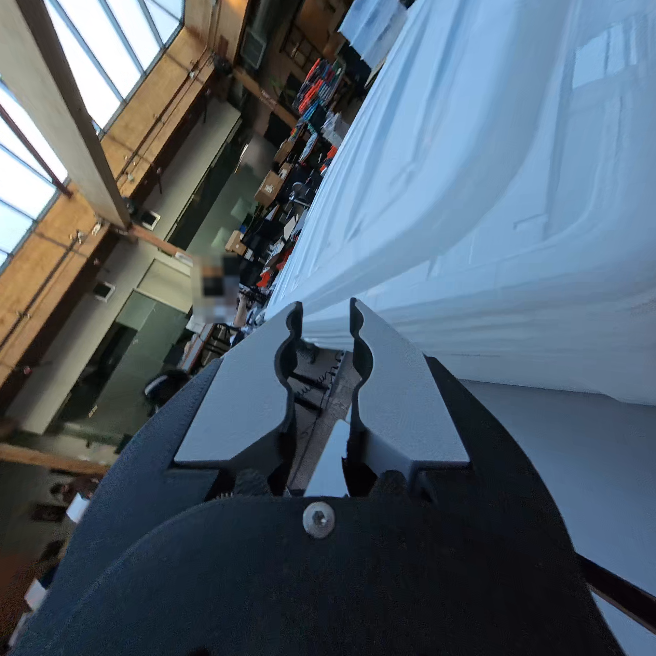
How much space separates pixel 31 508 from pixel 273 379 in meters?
7.81

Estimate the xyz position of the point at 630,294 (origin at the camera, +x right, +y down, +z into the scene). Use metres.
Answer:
(0.180, -0.020, 0.163)

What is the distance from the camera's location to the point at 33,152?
13.054 feet

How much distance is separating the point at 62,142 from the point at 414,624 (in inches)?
190.60

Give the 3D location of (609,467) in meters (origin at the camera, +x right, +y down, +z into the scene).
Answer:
(0.408, 0.202, 0.399)

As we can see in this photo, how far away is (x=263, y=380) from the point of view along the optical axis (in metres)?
0.09

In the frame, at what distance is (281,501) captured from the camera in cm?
5.3

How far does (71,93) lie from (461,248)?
12.405 ft

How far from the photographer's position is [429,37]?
0.24 m

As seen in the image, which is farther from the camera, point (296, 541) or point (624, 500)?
point (624, 500)

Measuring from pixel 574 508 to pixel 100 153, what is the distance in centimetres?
491.2

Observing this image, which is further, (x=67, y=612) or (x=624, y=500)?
(x=624, y=500)

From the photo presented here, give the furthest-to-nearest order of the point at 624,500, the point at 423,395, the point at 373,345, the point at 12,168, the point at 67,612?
the point at 12,168 > the point at 624,500 > the point at 373,345 > the point at 423,395 > the point at 67,612

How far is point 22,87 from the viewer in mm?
2436

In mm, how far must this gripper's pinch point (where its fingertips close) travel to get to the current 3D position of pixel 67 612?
131

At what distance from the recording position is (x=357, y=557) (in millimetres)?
45

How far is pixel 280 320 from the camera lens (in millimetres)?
114

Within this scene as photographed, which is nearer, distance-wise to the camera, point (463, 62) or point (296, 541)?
point (296, 541)

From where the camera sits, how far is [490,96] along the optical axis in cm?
15.1

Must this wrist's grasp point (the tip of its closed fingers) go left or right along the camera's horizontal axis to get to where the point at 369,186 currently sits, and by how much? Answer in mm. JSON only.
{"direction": "right", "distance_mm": 63}

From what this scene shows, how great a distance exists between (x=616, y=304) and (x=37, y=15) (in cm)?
333.6

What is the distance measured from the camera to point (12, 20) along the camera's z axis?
5.856 feet

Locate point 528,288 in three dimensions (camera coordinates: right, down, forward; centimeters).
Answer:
(13.3, -2.6, 18.2)

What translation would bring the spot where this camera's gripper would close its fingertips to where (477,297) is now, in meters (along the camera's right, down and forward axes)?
(0.114, -0.009, 0.055)

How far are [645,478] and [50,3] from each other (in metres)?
8.02

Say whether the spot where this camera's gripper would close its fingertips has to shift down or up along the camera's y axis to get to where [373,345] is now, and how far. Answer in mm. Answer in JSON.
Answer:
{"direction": "down", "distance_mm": 21}

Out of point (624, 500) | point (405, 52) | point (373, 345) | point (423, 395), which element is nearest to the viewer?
point (423, 395)
